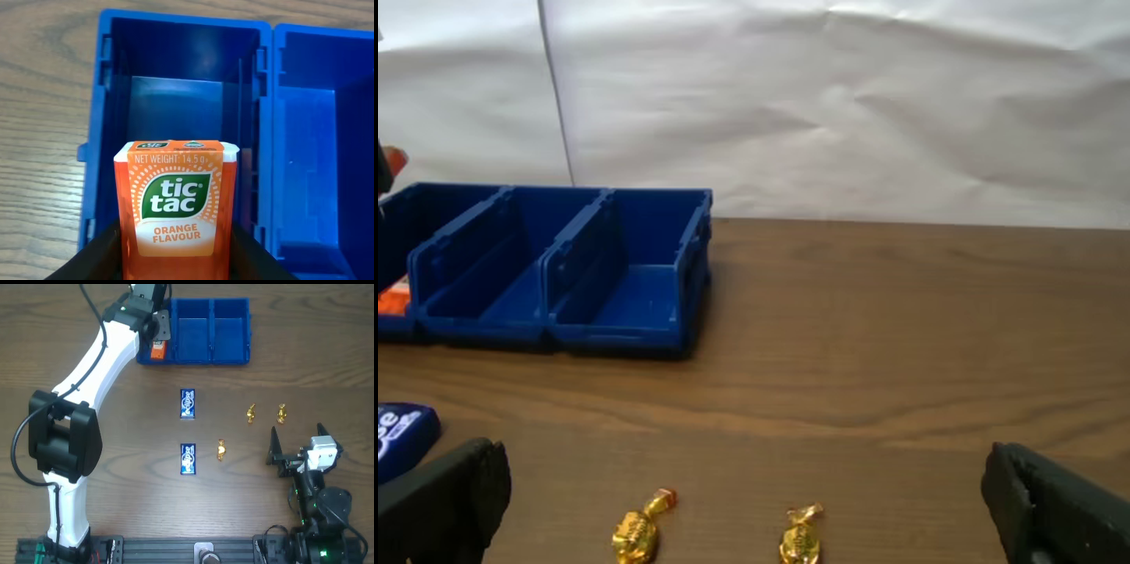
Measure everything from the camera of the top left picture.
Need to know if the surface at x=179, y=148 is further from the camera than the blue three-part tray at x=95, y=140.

No.

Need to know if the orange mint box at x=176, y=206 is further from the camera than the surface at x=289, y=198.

No.

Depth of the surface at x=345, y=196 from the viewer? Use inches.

8.6

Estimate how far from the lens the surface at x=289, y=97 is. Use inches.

9.4

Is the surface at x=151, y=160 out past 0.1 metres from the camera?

No.

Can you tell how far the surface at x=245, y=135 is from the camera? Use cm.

17.1

